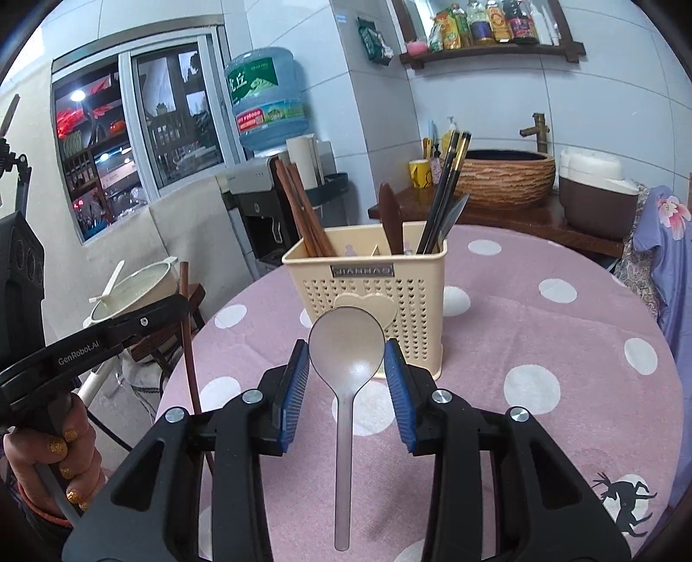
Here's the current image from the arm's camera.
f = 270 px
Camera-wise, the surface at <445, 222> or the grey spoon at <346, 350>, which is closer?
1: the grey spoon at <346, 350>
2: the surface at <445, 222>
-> 1: the grey spoon at <346, 350>
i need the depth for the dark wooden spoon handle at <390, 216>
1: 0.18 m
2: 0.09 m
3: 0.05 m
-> 1: 0.18 m
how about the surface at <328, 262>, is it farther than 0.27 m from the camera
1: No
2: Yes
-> 1: No
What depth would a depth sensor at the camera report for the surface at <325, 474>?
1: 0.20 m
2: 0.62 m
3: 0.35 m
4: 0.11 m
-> 1: 0.20 m
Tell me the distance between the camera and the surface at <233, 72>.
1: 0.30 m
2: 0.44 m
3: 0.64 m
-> 3: 0.64 m
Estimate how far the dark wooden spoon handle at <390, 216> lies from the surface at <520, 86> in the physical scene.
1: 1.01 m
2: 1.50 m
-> 1: 1.01 m
